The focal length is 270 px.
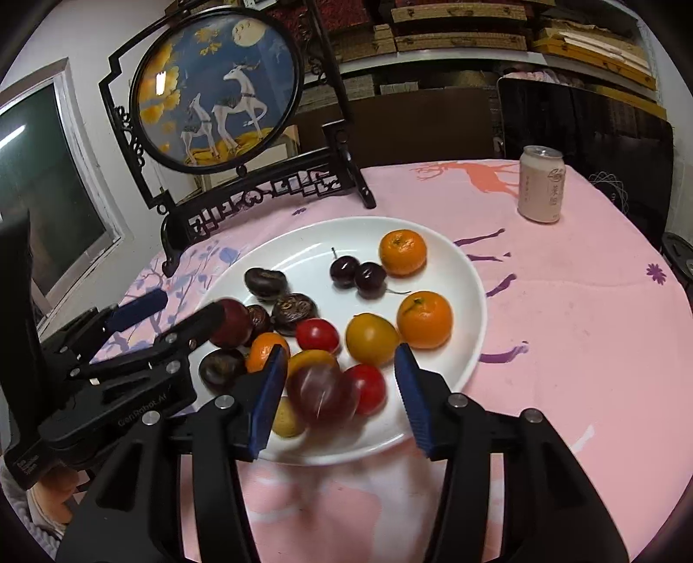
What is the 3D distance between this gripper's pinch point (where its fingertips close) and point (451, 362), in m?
0.078

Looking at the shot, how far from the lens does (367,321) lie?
0.562ft

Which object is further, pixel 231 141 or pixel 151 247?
pixel 151 247

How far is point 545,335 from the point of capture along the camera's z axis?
0.526ft

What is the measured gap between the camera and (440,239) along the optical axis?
0.233m

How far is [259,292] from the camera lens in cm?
24.2

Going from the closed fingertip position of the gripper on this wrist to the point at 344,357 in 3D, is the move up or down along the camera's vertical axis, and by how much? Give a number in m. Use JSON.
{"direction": "down", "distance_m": 0.020}

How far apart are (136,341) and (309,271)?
27.6 cm

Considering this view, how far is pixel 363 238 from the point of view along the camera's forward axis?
0.290 m

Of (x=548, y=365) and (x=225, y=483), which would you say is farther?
(x=548, y=365)

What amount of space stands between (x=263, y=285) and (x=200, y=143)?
1.003 feet

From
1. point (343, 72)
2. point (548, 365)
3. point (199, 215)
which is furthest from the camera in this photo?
point (343, 72)

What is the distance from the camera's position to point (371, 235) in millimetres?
286

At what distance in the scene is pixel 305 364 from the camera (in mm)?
145

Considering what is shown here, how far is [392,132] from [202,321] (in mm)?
1064

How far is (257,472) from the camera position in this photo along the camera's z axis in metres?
0.142

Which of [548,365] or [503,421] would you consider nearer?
[503,421]

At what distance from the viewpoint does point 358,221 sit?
29.4 centimetres

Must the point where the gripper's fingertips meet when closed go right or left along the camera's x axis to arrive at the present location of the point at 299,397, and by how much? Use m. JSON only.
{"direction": "left", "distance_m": 0.024}

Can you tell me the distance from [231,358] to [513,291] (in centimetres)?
24.1

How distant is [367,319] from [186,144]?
0.417 meters

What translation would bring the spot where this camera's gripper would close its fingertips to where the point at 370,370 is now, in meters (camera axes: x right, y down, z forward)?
(0.015, 0.015, 0.023)

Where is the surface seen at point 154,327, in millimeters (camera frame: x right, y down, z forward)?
(-263, 63, 301)

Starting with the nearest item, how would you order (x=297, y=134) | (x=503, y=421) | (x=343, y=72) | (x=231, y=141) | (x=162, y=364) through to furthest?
(x=503, y=421), (x=162, y=364), (x=231, y=141), (x=343, y=72), (x=297, y=134)

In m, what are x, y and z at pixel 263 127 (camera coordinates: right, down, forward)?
(-0.128, -0.251, 0.366)

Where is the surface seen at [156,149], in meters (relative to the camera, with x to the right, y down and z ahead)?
(-0.321, -0.229, 0.333)

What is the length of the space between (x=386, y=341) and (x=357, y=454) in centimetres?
7.4
